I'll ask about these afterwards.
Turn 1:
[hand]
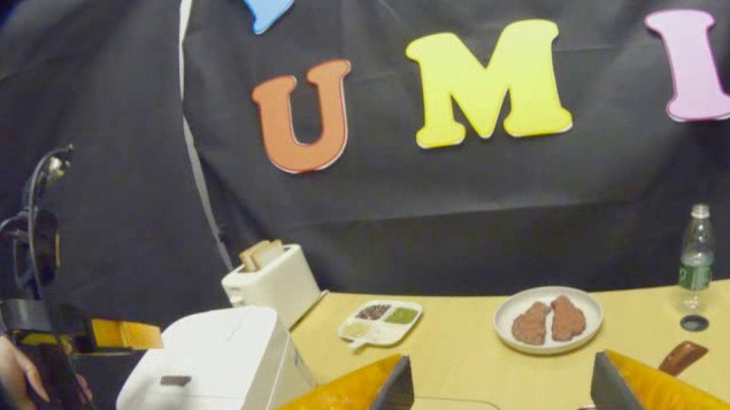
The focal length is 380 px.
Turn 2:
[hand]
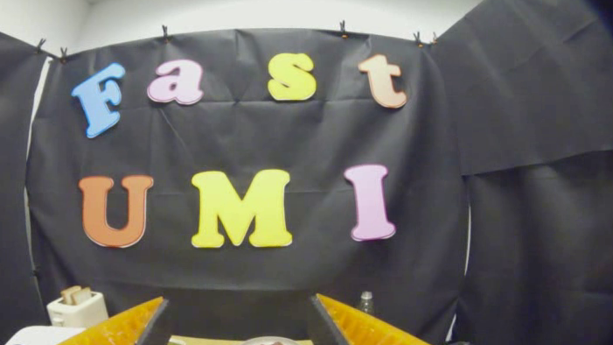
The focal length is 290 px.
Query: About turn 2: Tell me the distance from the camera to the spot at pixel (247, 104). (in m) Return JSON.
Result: {"answer_m": 1.099}
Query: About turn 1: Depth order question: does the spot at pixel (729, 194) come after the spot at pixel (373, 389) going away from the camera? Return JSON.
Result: {"answer": true}
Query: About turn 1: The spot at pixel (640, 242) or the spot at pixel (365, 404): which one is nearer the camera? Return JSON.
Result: {"answer": "spot at pixel (365, 404)"}
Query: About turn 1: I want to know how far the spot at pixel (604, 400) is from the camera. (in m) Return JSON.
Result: {"answer_m": 0.097}
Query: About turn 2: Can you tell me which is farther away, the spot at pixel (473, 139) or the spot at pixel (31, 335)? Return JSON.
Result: {"answer": "spot at pixel (473, 139)"}
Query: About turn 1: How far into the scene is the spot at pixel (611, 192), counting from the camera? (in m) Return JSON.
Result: {"answer_m": 0.661}
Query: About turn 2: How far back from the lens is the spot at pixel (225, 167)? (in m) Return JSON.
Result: {"answer_m": 1.017}
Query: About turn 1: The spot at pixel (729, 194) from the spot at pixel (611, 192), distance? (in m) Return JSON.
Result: {"answer_m": 0.297}
